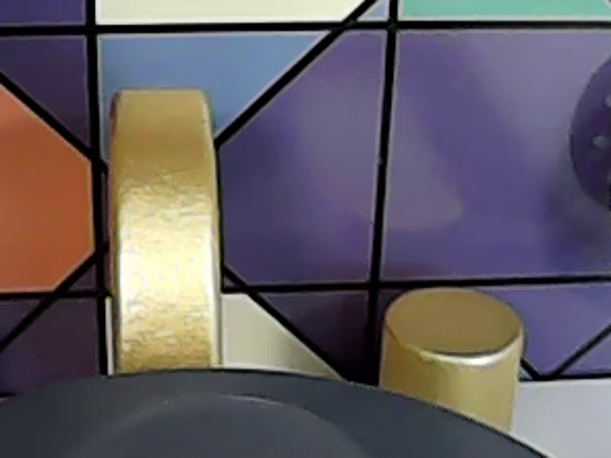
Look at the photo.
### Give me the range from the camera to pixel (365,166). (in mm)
277

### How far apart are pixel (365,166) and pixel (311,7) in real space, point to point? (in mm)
36

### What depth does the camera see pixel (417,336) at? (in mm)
261

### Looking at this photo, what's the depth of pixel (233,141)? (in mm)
270

